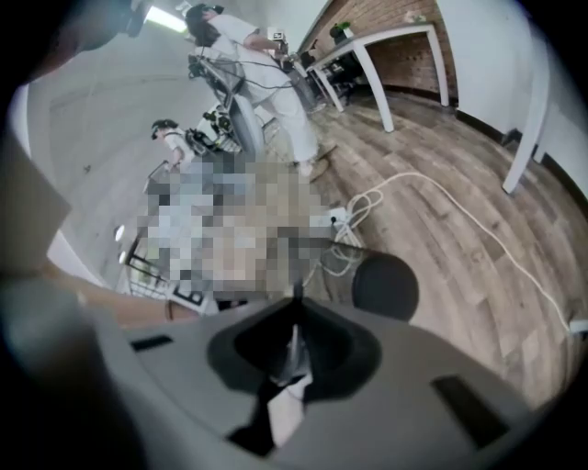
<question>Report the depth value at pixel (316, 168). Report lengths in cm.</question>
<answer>It's 118.4 centimetres away.</answer>
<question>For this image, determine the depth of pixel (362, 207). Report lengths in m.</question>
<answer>I'd say 0.732 metres.</answer>
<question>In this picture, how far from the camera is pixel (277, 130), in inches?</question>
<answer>Its depth is about 114.9 inches.</answer>
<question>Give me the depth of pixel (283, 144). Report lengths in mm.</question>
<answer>Somewhere near 2088 millimetres.</answer>
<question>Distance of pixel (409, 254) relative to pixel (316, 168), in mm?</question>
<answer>Estimated: 1013 millimetres.</answer>
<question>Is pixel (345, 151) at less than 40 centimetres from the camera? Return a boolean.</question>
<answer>false</answer>
